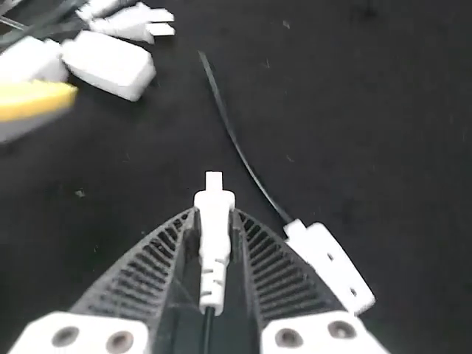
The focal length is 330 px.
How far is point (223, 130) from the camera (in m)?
0.222
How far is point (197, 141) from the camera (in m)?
0.219
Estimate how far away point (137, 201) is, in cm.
20.6
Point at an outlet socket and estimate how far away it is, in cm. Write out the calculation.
Position in the image: (330, 266)
Endpoints: (294, 221), (370, 306)
Size in the image = sqrt((370 - 294)^2 + (306 - 221)^2) = 114 px
Physical size: about 6.5 cm
Distance from the camera = focal length * physical size / size in the image = 330 * 6.5 / 114 = 18.8 cm
